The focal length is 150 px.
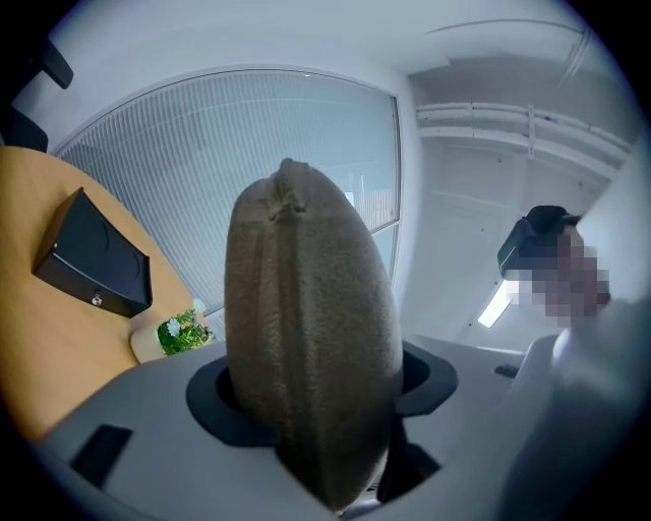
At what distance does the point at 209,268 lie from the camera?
633 mm

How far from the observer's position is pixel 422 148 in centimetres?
116.5

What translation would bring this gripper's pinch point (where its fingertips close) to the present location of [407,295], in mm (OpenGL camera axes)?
(1478, -615, -2406)

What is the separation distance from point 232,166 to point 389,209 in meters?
1.164

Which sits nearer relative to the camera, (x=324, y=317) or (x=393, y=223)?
(x=324, y=317)

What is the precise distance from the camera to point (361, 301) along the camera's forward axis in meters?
0.063

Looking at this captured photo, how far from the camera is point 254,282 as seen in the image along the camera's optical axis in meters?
0.064

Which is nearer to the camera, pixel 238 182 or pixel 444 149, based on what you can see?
pixel 238 182

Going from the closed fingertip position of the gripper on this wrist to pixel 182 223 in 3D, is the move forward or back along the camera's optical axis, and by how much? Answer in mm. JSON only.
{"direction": "forward", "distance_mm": 392}

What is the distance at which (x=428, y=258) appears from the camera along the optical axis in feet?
7.269

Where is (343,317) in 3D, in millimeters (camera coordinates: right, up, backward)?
(8, -25, -62)

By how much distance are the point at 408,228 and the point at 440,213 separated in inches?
35.10

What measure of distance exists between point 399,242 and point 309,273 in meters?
1.637

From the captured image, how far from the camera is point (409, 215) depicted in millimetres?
1447

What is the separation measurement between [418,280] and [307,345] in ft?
9.528

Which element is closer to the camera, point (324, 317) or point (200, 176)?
point (324, 317)

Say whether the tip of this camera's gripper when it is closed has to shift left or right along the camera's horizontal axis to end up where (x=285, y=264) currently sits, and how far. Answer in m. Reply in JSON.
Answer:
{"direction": "left", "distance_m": 0.025}

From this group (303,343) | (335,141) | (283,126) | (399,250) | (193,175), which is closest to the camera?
(303,343)

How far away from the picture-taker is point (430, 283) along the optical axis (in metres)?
2.305

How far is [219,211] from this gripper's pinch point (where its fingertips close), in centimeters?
70.7

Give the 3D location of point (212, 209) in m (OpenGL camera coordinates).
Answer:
(-0.480, 0.211, -0.557)

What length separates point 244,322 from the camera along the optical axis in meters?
0.061

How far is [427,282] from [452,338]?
51.40 inches

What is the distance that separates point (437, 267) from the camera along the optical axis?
214.3 cm

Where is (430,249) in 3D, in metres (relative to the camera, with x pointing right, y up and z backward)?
(1.681, 0.134, -2.145)

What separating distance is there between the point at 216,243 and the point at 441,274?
2.853 m

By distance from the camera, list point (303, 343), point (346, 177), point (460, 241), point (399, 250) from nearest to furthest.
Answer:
1. point (303, 343)
2. point (346, 177)
3. point (399, 250)
4. point (460, 241)
